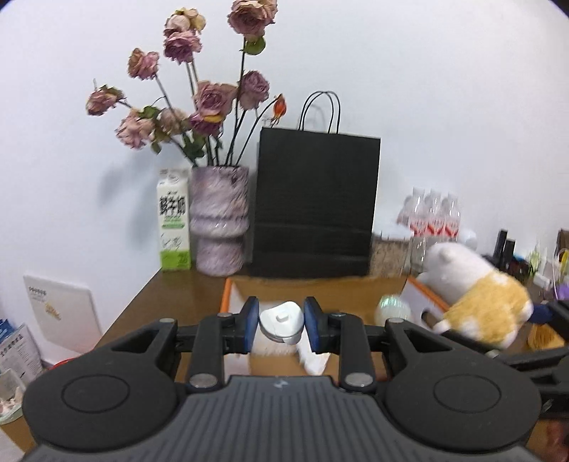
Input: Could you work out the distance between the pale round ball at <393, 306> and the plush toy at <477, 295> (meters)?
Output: Approx. 0.247 m.
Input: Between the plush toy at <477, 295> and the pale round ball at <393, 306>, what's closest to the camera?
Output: The plush toy.
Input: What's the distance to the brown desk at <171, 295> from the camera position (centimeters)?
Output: Approx. 48.7 cm.
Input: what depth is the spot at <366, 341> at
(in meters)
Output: Approx. 0.080 m.
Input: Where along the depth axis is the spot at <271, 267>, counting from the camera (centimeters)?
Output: Approx. 58.0 cm.
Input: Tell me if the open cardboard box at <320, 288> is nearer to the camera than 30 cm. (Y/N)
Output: N.
